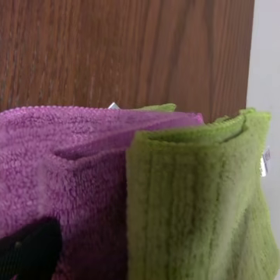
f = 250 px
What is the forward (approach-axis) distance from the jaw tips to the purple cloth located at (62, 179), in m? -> Around 0.010 metres.
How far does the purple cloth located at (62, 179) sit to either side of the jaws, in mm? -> Left 42 millimetres.
